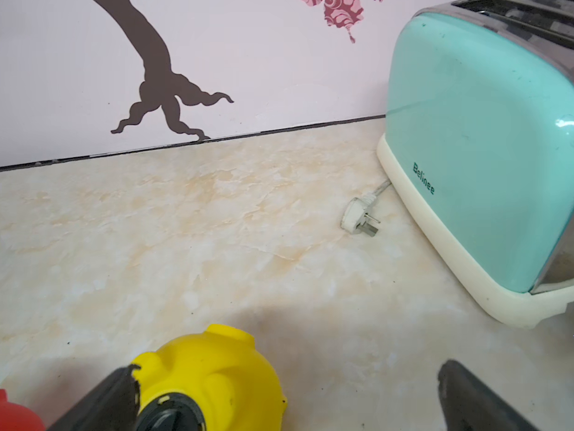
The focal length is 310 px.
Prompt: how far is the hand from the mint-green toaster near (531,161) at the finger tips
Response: Approximately 0.205 m.

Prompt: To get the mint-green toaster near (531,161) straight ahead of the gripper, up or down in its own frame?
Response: Up.

